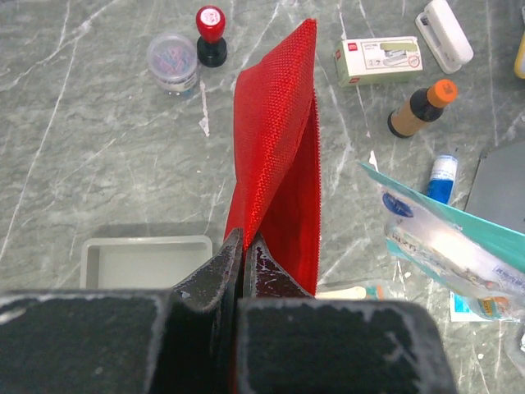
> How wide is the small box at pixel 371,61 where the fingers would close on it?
0.060 meters
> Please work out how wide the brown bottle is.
0.041 meters
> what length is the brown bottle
0.100 meters
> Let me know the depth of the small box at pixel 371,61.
0.439 meters
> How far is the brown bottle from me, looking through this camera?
0.391 meters
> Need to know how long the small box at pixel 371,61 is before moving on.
0.118 meters
